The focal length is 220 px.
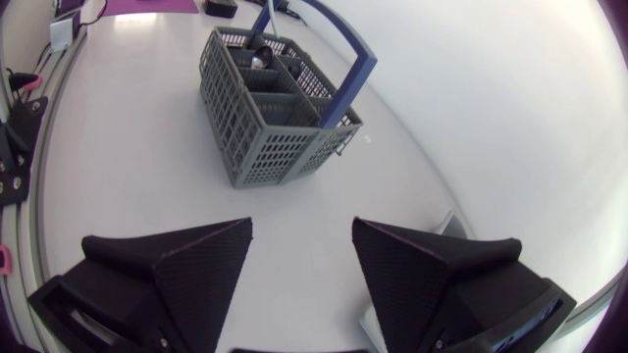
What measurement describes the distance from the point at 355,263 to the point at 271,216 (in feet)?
0.451

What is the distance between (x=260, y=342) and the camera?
0.565 ft

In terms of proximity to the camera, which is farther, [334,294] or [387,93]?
[387,93]

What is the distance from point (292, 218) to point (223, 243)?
212 millimetres

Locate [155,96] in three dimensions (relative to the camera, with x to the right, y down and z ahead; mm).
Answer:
(-238, -110, 286)

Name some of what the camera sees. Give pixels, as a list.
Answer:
- basket (270, 117)

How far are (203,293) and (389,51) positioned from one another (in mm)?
836

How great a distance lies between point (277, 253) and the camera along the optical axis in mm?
247

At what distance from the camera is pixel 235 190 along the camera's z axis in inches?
10.64

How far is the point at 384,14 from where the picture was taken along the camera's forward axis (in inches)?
25.65

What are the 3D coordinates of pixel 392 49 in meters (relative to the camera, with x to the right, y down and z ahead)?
(0.308, -0.411, 0.673)

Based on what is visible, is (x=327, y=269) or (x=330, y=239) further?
(x=330, y=239)

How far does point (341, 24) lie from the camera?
18.3 centimetres

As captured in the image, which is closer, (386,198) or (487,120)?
(386,198)

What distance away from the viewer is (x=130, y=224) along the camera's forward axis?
178 millimetres

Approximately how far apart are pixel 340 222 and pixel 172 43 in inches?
19.93

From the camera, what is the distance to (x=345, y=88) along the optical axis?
19.4 cm

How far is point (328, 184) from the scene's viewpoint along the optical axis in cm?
35.6
